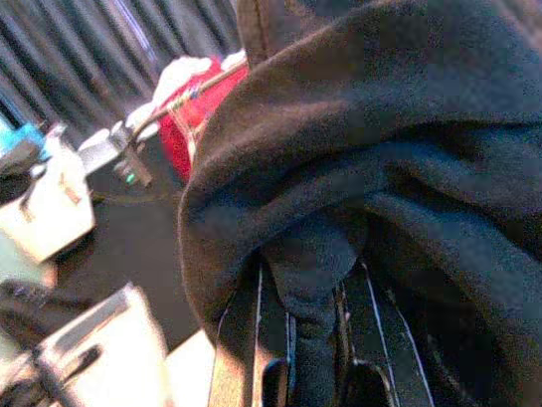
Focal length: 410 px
<question>what is distance of pixel column 304, row 284 to the camera
Roughly is fine. Answer in a sentence.</question>
<answer>Pixel column 304, row 284 has a depth from the camera of 8 cm.</answer>
<question>what is distance of pixel column 199, row 278 to the camera
Roughly is fine. Answer in a sentence.</question>
<answer>Pixel column 199, row 278 has a depth from the camera of 8 cm.</answer>
<question>what is distance of pixel column 474, row 399 to the camera
Roughly is fine. Answer in a sentence.</question>
<answer>Pixel column 474, row 399 has a depth from the camera of 8 cm.</answer>
<question>what is distance of pixel column 291, row 264 to the camera
Roughly is fine. Answer in a sentence.</question>
<answer>Pixel column 291, row 264 has a depth from the camera of 8 cm.</answer>
<question>what is distance of pixel column 280, row 181 to the camera
Roughly is fine. Answer in a sentence.</question>
<answer>Pixel column 280, row 181 has a depth from the camera of 7 cm.</answer>
<question>what is distance of pixel column 506, row 146 to the camera
Roughly is fine. Answer in a sentence.</question>
<answer>Pixel column 506, row 146 has a depth from the camera of 6 cm.</answer>
<question>More than 3 cm between the camera and pixel column 539, row 107?</question>
<answer>Yes.</answer>
<question>Please estimate how far pixel column 304, row 284 lies from pixel column 199, row 278. Roughly is fine. Answer in a sentence.</question>
<answer>A string stretched from pixel column 304, row 284 to pixel column 199, row 278 would measure 2 cm.</answer>
